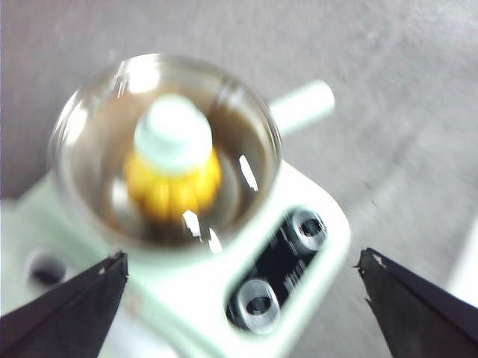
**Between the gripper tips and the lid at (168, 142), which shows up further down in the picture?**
the gripper tips

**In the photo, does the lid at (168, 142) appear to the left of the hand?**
yes

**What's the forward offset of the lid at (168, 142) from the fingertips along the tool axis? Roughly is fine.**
0.10 m

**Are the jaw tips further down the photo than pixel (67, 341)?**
no

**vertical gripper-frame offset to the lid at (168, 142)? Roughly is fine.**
0.02 m up

